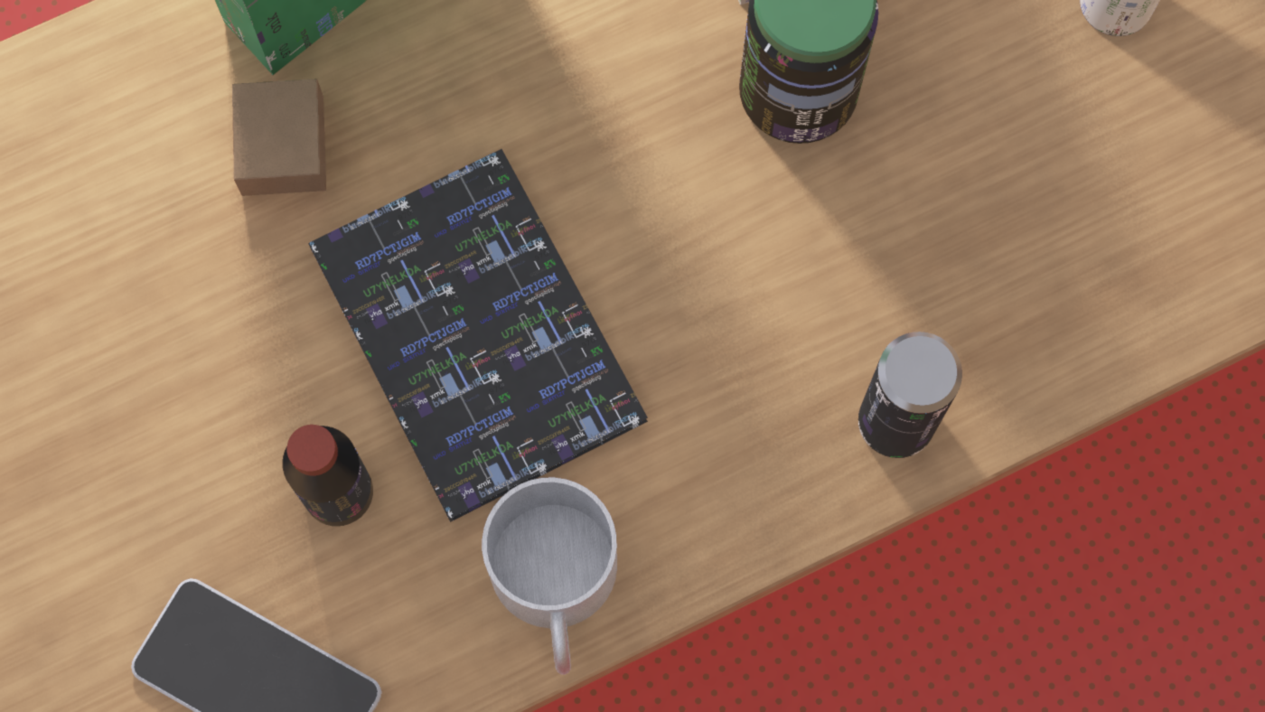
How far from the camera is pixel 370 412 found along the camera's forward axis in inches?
58.97

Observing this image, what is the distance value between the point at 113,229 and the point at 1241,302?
0.79 m

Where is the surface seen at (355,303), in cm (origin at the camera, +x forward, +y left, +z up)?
(150.7, 19.1, 3.7)

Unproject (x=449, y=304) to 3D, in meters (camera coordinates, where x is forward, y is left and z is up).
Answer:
(1.507, 0.126, 0.035)

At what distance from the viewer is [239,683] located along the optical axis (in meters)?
1.44

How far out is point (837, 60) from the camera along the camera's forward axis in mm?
1420

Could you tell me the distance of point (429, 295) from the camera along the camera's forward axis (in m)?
1.51

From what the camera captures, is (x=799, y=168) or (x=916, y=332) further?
(x=799, y=168)

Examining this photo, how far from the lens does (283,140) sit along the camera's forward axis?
151.5 centimetres

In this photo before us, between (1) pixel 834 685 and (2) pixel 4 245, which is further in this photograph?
(1) pixel 834 685

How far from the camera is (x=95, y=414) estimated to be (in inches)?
58.96

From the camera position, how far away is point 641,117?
1557 mm

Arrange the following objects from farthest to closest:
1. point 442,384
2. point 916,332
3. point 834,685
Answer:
point 834,685
point 442,384
point 916,332

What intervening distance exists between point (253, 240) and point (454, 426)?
0.20 metres

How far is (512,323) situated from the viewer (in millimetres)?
1503

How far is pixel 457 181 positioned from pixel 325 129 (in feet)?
0.35

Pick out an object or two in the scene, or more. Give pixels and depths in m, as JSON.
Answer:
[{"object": "box", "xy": [278, 137], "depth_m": 1.516}, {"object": "mug", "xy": [551, 557], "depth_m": 1.467}]

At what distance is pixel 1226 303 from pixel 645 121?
0.43 m
